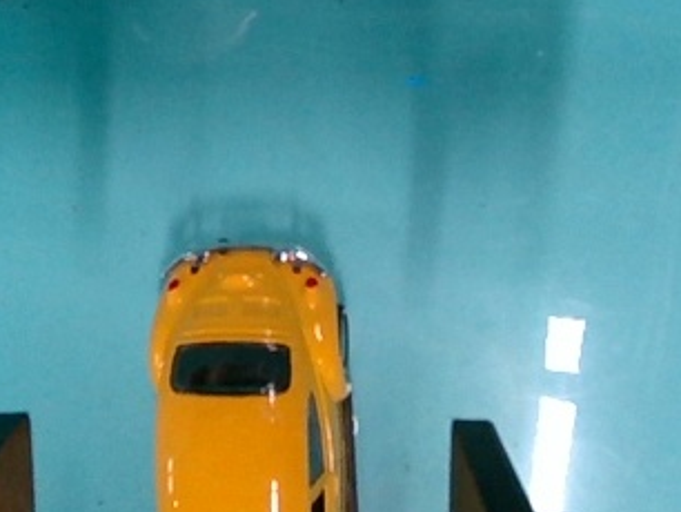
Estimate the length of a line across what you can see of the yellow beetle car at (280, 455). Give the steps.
True size ≈ 4.7 cm
Opposite edges: (157, 462), (355, 452)
Size in the image = √((355 − 157)² + (462 − 452)²) = 198 px
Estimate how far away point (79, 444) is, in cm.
22.3
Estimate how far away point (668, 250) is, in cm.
19.5
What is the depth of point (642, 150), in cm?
19.4
